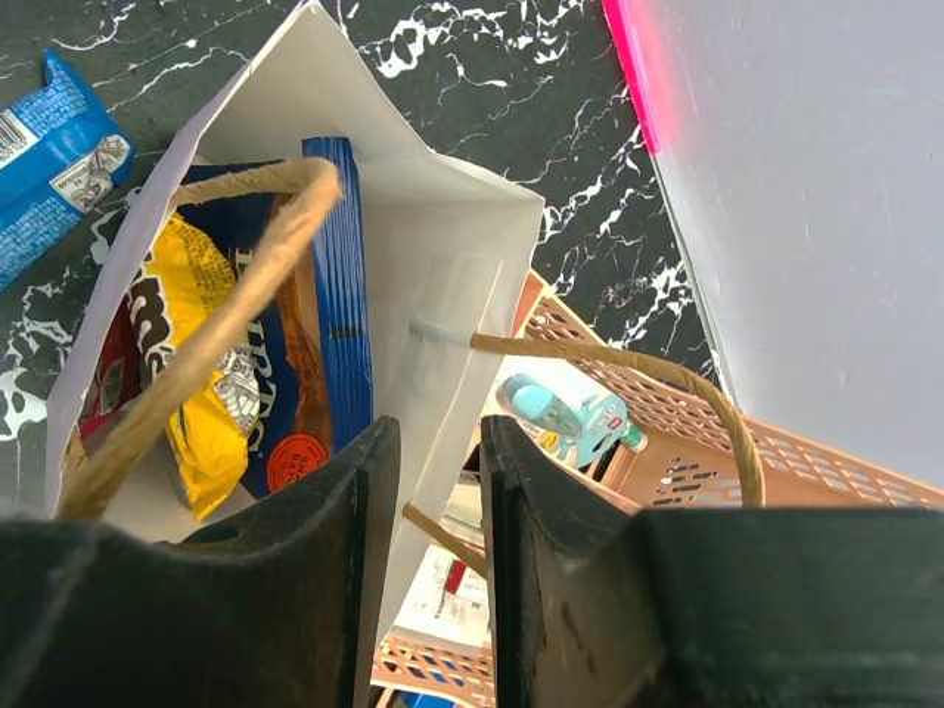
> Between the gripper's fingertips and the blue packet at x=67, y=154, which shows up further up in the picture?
The blue packet at x=67, y=154.
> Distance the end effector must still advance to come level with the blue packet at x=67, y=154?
13.7 centimetres.
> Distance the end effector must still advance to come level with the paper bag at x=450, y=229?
7.2 centimetres.
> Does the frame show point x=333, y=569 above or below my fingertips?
Below.
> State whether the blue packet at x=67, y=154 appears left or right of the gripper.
Left.
